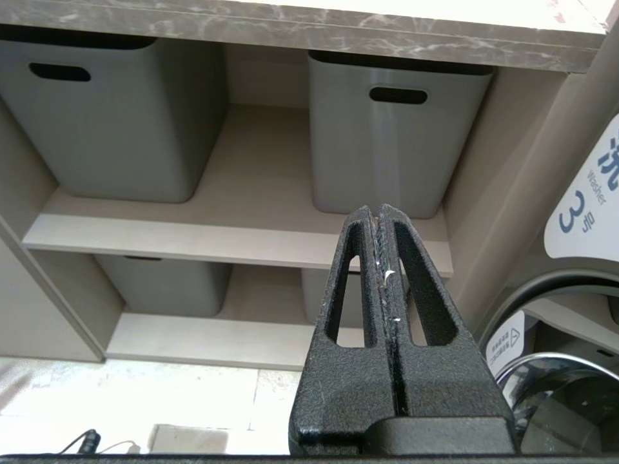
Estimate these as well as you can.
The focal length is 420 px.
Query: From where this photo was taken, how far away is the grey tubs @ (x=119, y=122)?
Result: 63.5 centimeters
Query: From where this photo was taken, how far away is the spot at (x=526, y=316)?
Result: 42.0 centimeters
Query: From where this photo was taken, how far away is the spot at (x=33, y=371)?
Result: 102.9 centimeters
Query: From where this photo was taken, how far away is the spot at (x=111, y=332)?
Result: 103.4 centimeters
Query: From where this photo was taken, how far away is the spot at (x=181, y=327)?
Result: 107.0 centimeters
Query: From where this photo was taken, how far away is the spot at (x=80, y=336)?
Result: 93.0 centimeters
